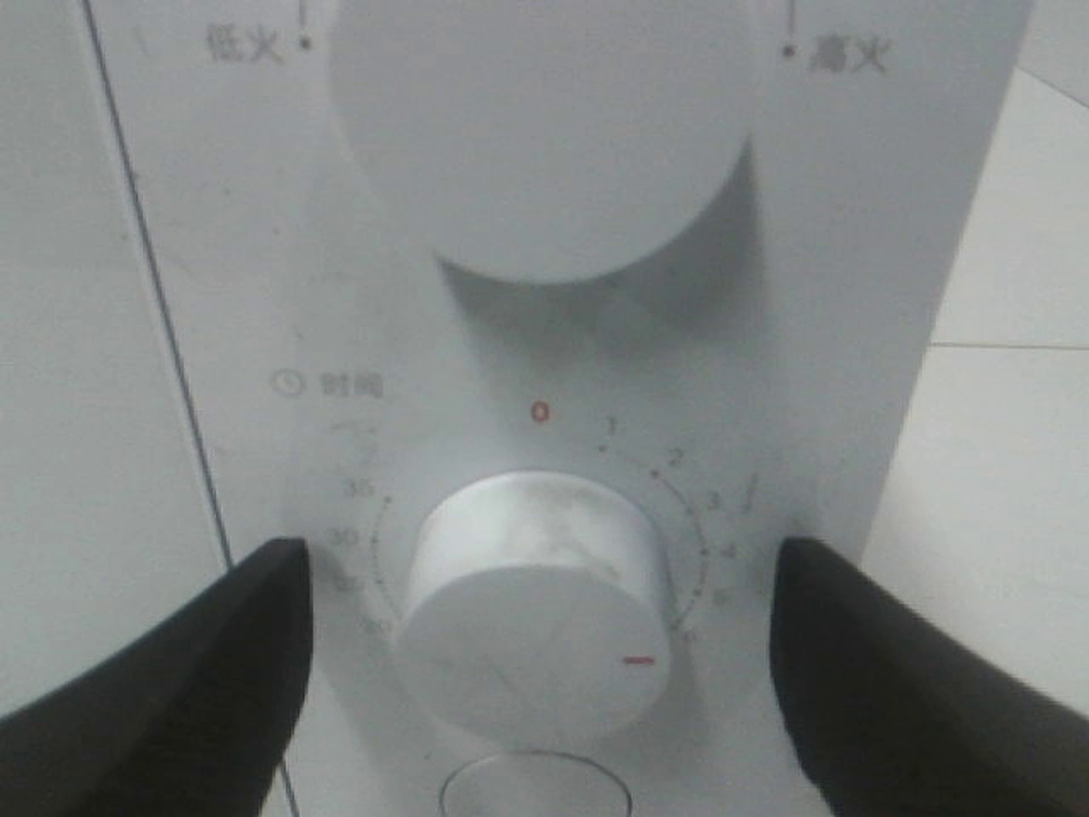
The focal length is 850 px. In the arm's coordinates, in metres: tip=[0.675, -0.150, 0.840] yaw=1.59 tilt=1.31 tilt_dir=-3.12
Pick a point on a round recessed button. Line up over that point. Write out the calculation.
Round recessed button: pixel (519, 783)
Going straight down, the gripper lands at: (546, 596)
Error right in the image ~ -0.006 m
Error up in the image ~ 0.003 m
Image right, in the arm's axes = (cos(yaw), sin(yaw)) = (cos(1.59), sin(1.59)) = (-0.019, 1.000)
Image up, in the arm's axes = (-sin(yaw), cos(yaw)) = (-1.000, -0.019)
Move = error right * image right + error up * image up = -0.006 * (-0.019, 1.000) + 0.003 * (-1.000, -0.019) = (-0.003, -0.006) m
New position = tip + move = (0.675, -0.150) + (-0.003, -0.006) = (0.672, -0.156) m
Distance to move = sqrt((-0.003)**2 + (-0.006)**2) = 0.007 m
Lined up already (within 0.02 m)? 0.007 < 0.02, so yes
